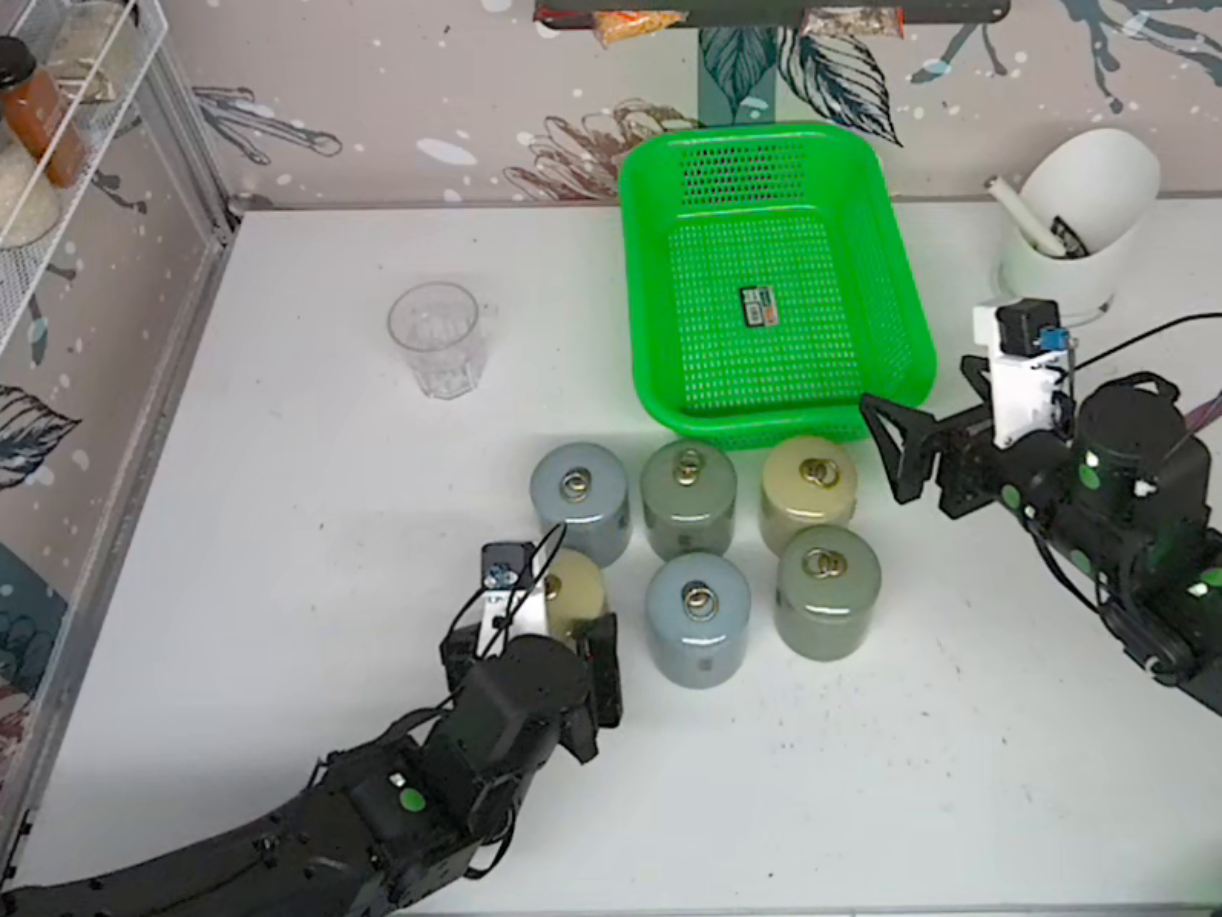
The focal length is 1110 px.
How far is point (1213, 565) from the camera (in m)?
0.626
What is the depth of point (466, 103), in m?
1.187
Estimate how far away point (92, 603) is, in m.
0.990
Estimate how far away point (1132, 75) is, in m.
1.185
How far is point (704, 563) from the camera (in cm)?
88.7
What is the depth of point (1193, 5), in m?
1.129
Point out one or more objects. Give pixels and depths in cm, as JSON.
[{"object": "orange spice bottle", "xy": [36, 109], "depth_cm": 76.6}, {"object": "white spoon in holder", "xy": [1063, 235], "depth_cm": 113.5}, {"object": "pale spice jar", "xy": [95, 39], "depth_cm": 86.1}, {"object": "small snack packet in basket", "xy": [847, 17], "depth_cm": 90.5}]
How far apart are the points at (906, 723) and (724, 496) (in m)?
0.225
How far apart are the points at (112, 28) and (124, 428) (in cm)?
43.0
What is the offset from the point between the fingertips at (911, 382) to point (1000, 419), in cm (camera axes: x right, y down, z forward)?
3.7, 1.6, -10.0
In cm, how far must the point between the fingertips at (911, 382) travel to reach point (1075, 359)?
15.6
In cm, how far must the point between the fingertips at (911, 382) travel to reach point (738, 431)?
18.2
